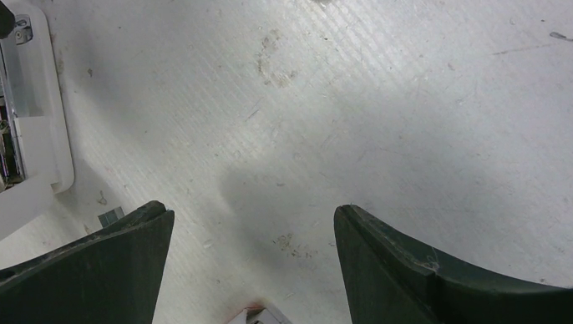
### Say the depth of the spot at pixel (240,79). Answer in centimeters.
17

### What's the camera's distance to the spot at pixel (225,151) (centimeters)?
18

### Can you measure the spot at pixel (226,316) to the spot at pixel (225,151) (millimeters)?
89

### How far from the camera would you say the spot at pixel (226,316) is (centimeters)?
19

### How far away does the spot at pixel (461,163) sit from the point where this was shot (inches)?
6

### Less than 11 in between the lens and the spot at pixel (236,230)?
yes

